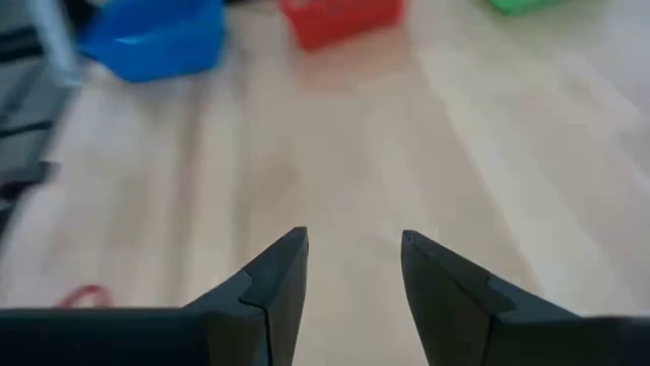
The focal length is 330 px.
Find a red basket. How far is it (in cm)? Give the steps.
Pixel: (328, 20)
Edges: (291, 24), (391, 24)
Span in pixels = 391 - 291 = 100 px
Actual span ~ 11.8 cm
Depth = focal length * actual span / span in pixels = 330 * 11.8 / 100 = 38.9 cm
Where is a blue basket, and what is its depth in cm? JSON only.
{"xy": [154, 39], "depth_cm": 35.8}
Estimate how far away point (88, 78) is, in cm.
44.1
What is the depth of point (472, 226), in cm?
23.0
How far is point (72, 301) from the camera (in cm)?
25.3
